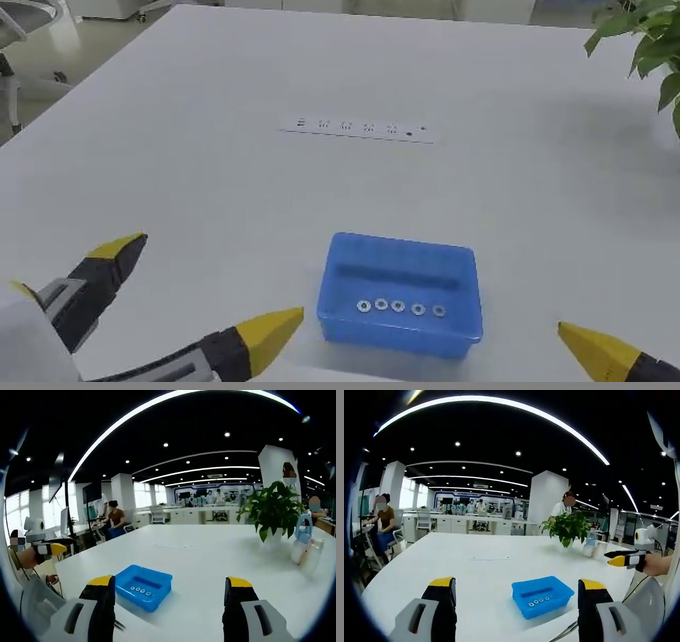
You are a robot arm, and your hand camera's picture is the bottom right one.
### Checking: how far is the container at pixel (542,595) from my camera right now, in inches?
12.4 inches

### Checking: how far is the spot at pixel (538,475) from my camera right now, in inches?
139.0 inches

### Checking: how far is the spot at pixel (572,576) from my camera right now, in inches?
17.3 inches

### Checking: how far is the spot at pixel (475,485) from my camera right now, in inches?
203.3 inches

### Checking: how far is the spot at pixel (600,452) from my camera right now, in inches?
51.3 inches

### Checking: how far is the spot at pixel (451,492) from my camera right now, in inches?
207.1 inches

